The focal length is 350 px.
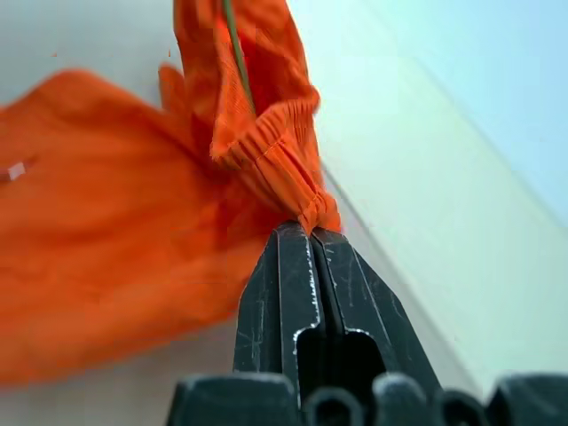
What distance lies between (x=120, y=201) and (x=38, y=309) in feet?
0.254

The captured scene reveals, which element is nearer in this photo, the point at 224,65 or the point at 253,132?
the point at 253,132

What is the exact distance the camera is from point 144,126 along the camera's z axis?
0.249 meters

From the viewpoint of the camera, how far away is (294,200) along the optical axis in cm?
8.9

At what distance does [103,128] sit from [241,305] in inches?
8.80

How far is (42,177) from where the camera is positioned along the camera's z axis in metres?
0.219

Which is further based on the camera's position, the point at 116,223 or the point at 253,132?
the point at 116,223

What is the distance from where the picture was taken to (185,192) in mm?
241

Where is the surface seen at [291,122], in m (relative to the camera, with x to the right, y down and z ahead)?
(0.003, -0.026, 0.101)

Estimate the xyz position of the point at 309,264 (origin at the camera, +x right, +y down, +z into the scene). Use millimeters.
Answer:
(6, 10, 69)

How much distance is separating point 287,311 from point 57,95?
25.2 cm

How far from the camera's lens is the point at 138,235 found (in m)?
0.221

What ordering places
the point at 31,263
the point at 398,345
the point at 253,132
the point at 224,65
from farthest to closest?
the point at 31,263 → the point at 224,65 → the point at 253,132 → the point at 398,345

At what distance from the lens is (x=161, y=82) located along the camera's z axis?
28.0 centimetres

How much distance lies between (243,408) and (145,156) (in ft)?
0.744

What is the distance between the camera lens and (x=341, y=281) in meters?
0.066

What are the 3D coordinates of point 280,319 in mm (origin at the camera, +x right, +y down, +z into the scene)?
(0, 19, 61)

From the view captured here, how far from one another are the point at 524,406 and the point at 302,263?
40mm

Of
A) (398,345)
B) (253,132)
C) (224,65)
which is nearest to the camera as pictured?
(398,345)

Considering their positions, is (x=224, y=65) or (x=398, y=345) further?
(x=224, y=65)

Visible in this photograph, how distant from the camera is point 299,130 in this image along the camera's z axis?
0.105 m

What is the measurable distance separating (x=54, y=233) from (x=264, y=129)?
173mm

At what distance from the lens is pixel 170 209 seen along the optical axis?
235mm
